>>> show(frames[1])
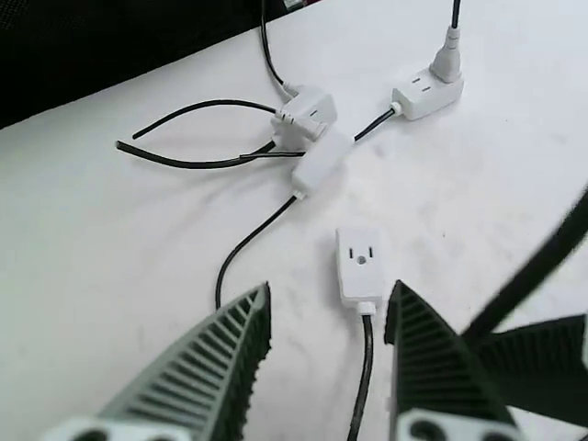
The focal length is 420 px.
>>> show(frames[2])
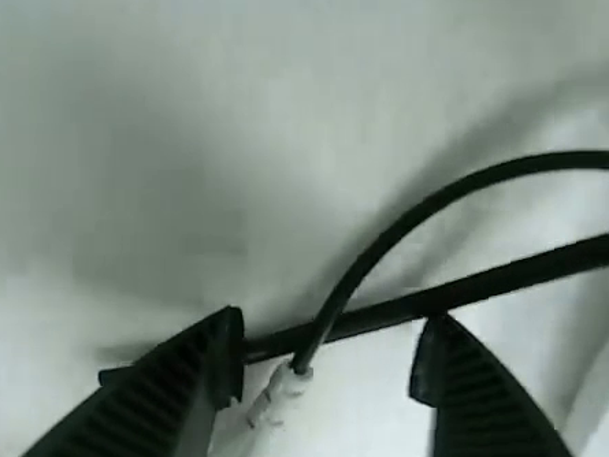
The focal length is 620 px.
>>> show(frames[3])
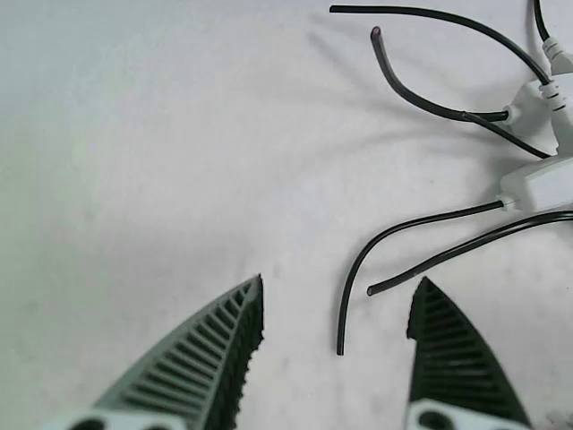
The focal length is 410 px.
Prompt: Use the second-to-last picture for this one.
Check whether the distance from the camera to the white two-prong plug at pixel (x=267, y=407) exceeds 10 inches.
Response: No

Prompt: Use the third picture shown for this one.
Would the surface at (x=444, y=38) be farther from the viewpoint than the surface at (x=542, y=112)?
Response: Yes

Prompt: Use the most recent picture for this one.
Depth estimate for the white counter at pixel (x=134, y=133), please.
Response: About 8.1 inches

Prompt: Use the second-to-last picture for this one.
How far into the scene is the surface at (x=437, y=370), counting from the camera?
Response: About 4.5 inches

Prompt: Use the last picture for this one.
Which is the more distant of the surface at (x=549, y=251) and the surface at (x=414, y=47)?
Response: The surface at (x=414, y=47)

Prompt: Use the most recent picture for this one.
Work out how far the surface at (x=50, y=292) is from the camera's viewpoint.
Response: About 7.3 inches

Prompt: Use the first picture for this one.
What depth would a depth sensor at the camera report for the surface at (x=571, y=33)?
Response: About 11.9 inches

